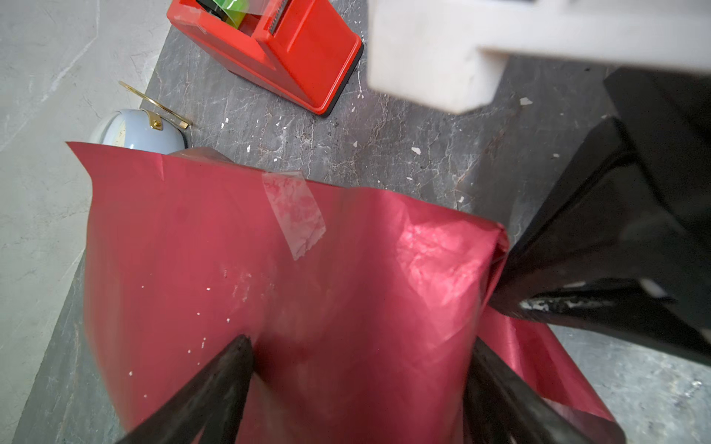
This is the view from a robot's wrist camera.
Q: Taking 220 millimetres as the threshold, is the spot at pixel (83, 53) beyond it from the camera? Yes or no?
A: yes
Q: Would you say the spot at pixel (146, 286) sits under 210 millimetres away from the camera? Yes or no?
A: yes
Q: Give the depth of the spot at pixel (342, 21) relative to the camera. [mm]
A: 168 millimetres
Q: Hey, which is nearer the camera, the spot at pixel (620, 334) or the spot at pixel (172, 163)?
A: the spot at pixel (620, 334)
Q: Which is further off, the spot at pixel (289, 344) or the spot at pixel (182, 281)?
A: the spot at pixel (182, 281)
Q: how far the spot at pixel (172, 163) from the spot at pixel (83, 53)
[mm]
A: 371 millimetres
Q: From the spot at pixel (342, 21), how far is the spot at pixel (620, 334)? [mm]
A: 205 millimetres
